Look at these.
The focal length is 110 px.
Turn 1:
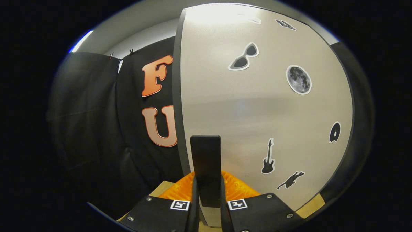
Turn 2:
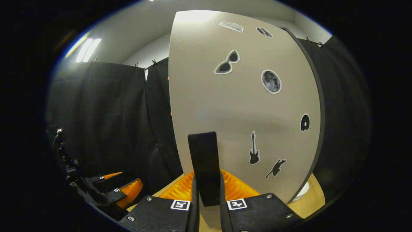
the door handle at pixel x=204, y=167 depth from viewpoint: 11 cm
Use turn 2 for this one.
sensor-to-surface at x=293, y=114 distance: 12 cm
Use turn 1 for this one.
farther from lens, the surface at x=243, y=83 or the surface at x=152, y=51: the surface at x=152, y=51
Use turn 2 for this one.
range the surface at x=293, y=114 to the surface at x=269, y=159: 8 cm
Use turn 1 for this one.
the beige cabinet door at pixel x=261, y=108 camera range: 13 cm
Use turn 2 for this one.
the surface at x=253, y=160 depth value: 14 cm
